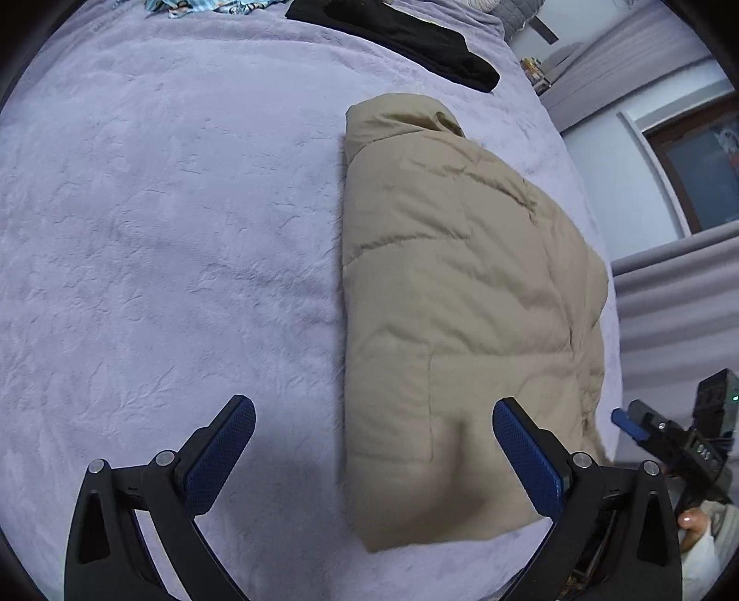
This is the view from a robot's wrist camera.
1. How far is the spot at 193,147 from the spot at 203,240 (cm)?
That's roughly 10.6cm.
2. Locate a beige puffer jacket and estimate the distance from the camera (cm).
462,301, 17.0cm
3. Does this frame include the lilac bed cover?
yes
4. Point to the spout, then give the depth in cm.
I can't spot any spout.
